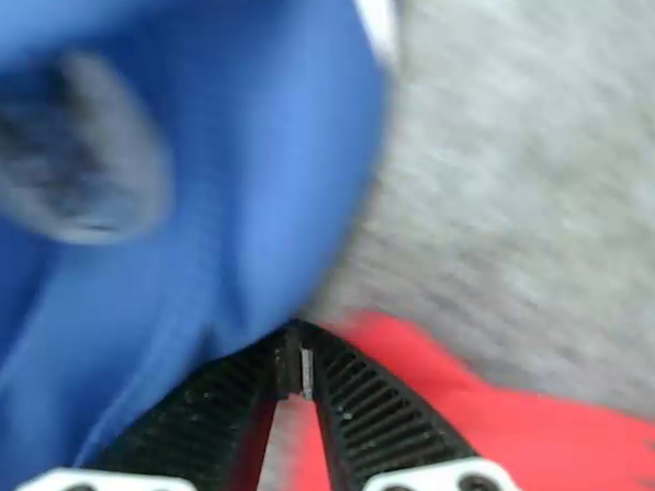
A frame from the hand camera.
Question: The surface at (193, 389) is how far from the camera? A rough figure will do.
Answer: 99 mm

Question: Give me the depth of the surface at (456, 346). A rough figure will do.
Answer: 122 mm

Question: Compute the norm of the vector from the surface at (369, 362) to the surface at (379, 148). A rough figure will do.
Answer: 45 mm

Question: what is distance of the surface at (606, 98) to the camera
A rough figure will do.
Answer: 104 mm

